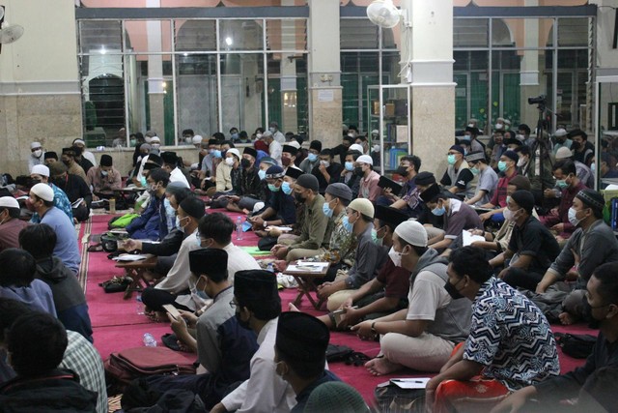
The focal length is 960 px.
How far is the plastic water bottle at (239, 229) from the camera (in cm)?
1227.3
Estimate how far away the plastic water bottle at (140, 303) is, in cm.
859.4
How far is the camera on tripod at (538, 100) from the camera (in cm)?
1384.4
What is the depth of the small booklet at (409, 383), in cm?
555.1
